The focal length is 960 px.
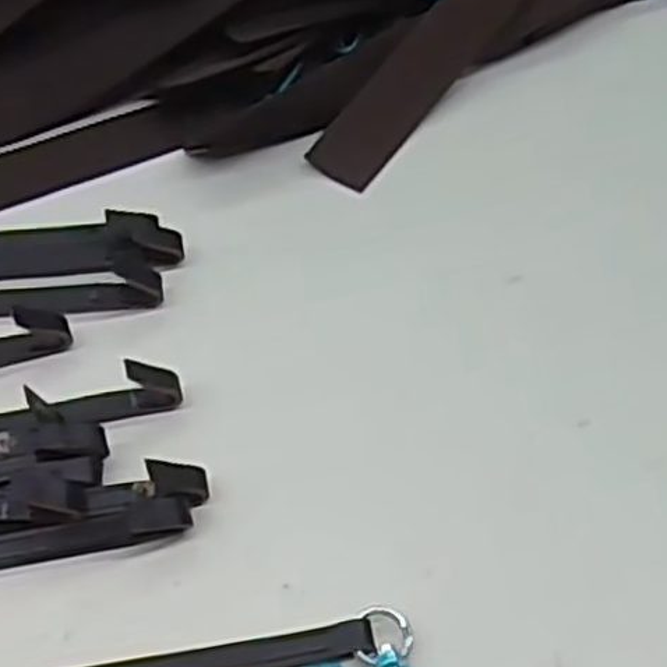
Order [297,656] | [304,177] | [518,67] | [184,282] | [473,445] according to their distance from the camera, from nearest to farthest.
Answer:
[297,656] < [473,445] < [184,282] < [304,177] < [518,67]

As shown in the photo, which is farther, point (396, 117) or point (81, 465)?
point (396, 117)

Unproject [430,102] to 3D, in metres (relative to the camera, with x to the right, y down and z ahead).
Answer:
(0.052, -0.123, 0.526)

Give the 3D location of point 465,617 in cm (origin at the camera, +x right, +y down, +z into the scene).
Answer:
(5.0, 10.7, 35.1)

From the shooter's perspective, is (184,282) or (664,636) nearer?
(664,636)

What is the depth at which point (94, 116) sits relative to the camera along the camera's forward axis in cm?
50.3

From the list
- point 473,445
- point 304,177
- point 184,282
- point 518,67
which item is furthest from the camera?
point 518,67

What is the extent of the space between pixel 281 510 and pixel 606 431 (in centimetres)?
14.3

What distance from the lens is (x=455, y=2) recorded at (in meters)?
0.54

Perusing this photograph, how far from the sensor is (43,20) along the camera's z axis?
0.51 meters

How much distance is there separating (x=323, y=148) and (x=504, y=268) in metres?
0.11

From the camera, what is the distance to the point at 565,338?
1.443 feet

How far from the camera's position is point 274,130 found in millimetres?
500

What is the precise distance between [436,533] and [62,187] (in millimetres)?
255

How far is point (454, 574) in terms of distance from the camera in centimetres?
36.2

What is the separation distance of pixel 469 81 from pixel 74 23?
211mm

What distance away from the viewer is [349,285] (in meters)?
0.45

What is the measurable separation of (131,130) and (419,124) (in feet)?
0.49

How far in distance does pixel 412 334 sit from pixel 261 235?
8.9cm

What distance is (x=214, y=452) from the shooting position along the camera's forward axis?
386mm

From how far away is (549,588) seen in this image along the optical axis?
0.36 meters

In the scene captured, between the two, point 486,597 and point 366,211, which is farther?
point 366,211

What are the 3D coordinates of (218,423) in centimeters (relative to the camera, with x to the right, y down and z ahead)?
(-4.8, 3.7, 39.5)
